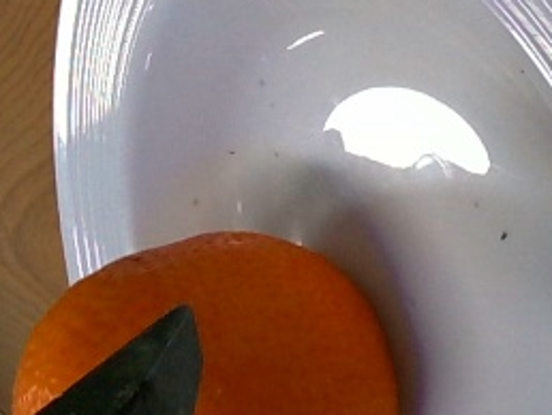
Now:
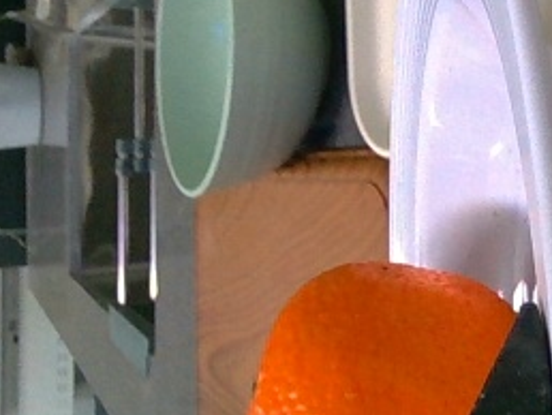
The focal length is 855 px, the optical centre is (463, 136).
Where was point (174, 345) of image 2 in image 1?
out of view
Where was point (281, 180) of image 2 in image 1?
out of view
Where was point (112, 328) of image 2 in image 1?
out of view
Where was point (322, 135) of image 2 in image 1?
out of view
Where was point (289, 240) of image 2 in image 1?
out of view
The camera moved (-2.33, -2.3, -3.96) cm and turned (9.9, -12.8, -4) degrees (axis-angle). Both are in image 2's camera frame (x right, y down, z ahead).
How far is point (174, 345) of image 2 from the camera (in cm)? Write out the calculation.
Same point in image 1: out of view, so can't triangulate
Depth by eye: about 67.5 cm
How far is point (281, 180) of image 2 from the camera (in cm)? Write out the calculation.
Same point in image 1: out of view, so can't triangulate
Depth by eye: about 41.7 cm
